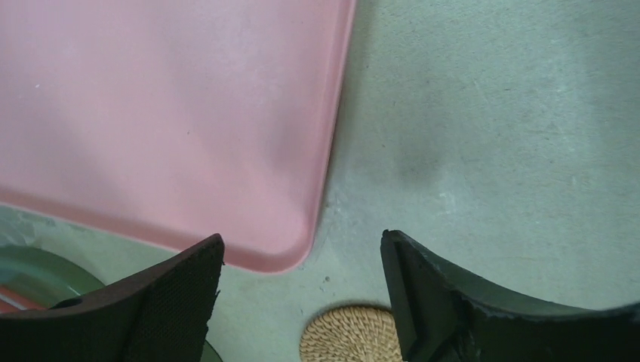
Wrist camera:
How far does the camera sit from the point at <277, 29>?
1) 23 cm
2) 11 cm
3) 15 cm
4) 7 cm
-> 3)
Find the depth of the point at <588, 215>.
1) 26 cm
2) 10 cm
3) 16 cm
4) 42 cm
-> 3)
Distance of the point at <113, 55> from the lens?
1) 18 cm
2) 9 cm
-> 1)
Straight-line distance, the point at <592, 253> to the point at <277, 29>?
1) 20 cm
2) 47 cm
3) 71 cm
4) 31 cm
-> 1)
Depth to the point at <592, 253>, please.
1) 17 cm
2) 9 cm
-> 1)
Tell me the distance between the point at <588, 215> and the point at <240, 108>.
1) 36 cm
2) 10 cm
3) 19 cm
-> 3)
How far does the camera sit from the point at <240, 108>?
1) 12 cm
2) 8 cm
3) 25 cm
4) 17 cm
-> 4)
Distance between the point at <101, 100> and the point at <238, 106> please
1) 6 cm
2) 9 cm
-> 2)
